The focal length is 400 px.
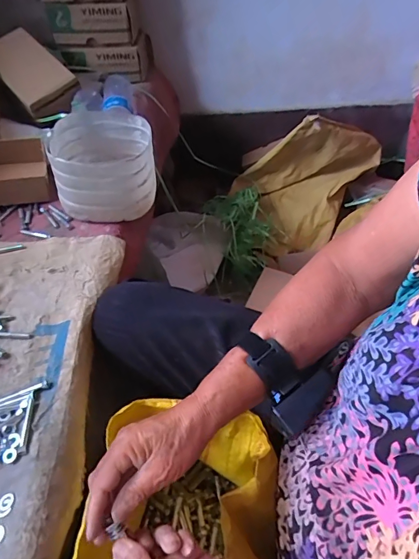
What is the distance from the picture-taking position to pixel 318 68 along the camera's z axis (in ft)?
3.949

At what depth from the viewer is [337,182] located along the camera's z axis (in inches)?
46.30

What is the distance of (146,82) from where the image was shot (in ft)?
3.500

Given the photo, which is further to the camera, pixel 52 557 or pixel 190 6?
pixel 190 6

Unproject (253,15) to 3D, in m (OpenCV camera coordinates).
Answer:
(0.122, -0.739, 1.128)

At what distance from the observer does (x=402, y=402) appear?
27.4 cm

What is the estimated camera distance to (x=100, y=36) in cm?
98.0

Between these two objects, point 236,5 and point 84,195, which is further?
point 236,5

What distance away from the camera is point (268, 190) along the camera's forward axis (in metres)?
1.234

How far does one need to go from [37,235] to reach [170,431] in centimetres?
45.0

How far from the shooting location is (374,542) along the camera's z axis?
28.7 centimetres

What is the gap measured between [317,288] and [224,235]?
2.494 ft

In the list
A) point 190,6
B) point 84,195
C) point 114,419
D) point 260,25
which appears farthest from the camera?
point 260,25

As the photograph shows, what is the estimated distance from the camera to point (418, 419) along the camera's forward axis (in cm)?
25.1

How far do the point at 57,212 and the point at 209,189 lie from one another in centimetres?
88.1

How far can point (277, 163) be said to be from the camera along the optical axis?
1.200 meters

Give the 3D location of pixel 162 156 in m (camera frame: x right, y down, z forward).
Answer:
(-0.133, -0.351, 1.146)

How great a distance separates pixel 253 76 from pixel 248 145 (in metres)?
0.278

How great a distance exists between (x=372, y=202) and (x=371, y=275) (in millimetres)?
898

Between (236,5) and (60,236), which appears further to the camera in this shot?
(236,5)

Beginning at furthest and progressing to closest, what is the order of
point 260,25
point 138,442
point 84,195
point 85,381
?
point 260,25, point 84,195, point 85,381, point 138,442

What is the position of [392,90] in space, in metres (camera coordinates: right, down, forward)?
(0.540, -0.556, 1.184)

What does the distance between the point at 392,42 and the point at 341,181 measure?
40.4 cm
